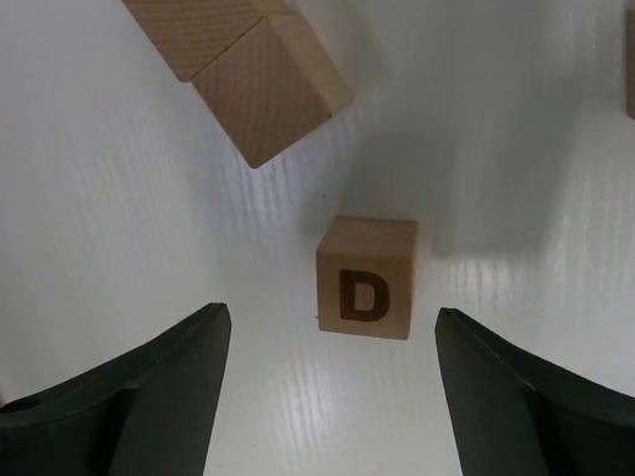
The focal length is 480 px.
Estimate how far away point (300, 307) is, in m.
0.191
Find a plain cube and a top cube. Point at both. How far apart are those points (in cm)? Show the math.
Plain cube: at (274, 87), depth ≈ 12.6 cm
Top cube: at (193, 1), depth ≈ 12.1 cm
Difference across the image ≈ 2.8 cm
Depth difference = 12.6 - 12.1 = 0.5 cm
Distance = √(difference across the image² + depth difference²) = √(2.8² + 0.5²) = 2.8 cm
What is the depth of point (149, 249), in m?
0.194
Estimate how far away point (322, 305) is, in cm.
15.3
